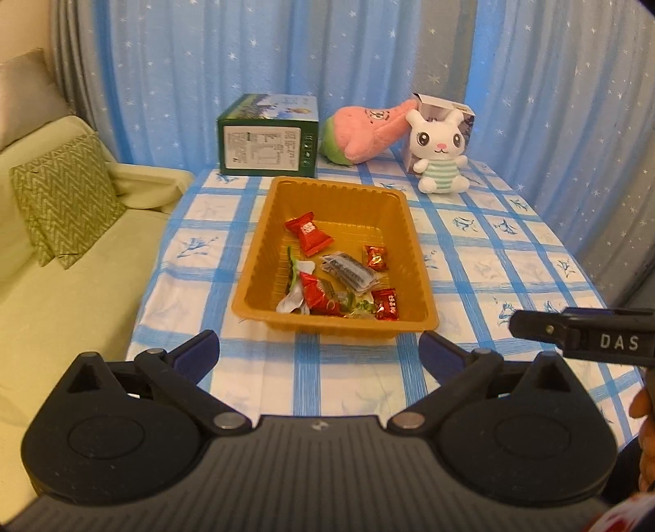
1. How is the silver-grey packet positioned relative to the camera? Give its x, y, z in centimetres, where the axes are x right, y down, z forward.
[3.7, 1.6, 39.1]
